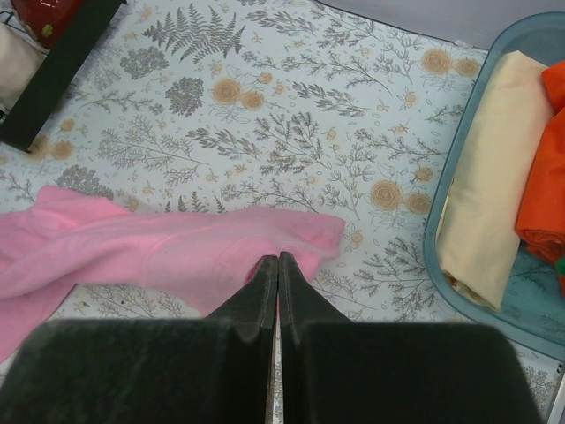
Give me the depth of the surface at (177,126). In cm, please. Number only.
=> 48.4
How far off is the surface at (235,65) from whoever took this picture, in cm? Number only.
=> 49.6
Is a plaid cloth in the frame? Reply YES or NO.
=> NO
